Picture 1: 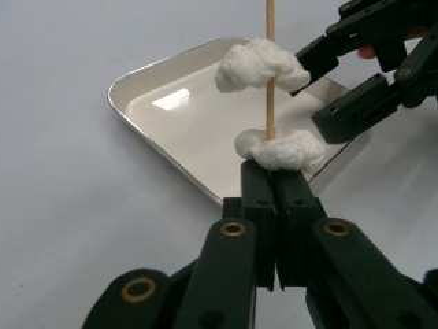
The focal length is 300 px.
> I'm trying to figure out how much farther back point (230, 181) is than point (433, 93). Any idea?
4.8 centimetres
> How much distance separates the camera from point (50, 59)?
25.6 centimetres
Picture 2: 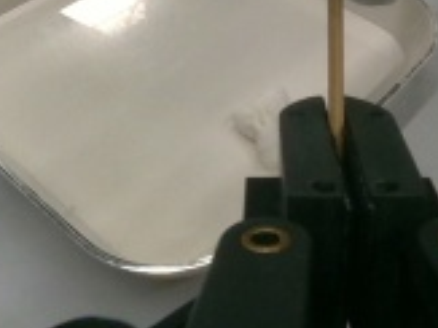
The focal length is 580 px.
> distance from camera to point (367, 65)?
20.9 centimetres
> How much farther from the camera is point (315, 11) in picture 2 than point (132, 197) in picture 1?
5.9 centimetres
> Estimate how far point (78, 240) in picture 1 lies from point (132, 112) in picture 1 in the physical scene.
9.8 centimetres
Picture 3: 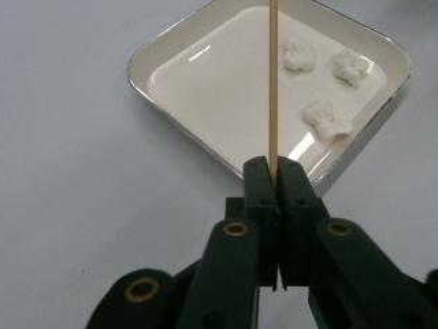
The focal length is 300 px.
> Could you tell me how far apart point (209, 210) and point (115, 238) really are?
5.2 centimetres
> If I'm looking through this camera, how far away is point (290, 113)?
19.1 centimetres
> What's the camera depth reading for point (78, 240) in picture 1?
15.0 centimetres
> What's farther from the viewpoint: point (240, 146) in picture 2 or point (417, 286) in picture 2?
point (240, 146) in picture 2
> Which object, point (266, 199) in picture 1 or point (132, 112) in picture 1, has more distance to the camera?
point (132, 112) in picture 1
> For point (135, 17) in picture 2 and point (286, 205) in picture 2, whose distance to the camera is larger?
point (135, 17) in picture 2
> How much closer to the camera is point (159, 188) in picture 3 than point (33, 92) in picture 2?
3.0 centimetres
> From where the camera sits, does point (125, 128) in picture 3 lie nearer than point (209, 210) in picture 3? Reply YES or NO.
NO
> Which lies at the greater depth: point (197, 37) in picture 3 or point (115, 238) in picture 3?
point (197, 37) in picture 3
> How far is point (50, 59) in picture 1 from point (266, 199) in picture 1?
25.4 centimetres
